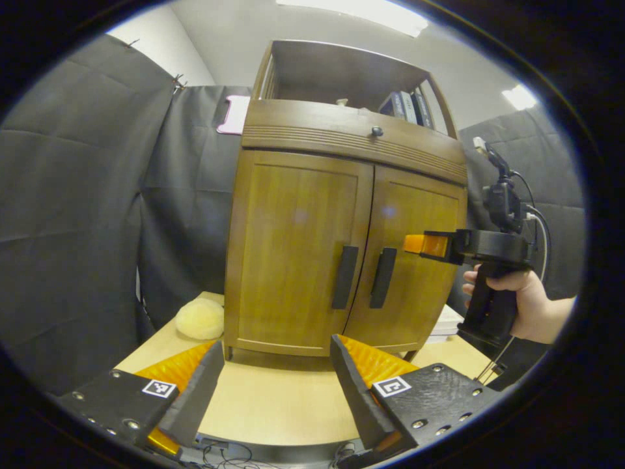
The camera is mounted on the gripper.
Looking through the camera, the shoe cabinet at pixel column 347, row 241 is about 43 centimeters away.
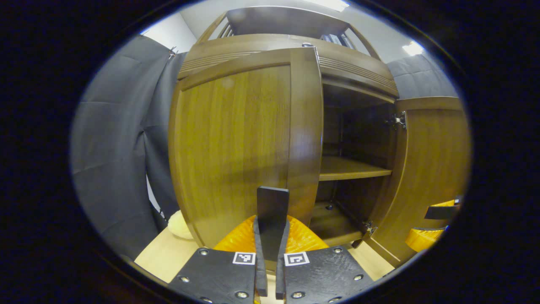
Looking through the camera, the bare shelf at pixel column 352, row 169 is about 31 centimeters away.
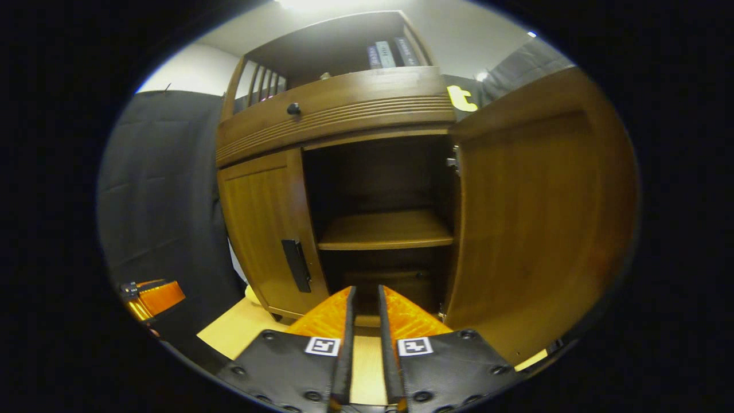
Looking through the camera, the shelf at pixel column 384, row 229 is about 42 centimeters away.
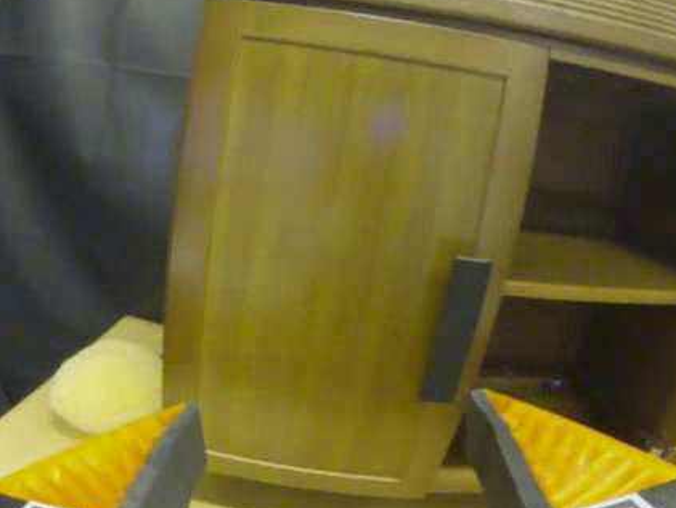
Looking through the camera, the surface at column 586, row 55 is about 38 centimeters away.
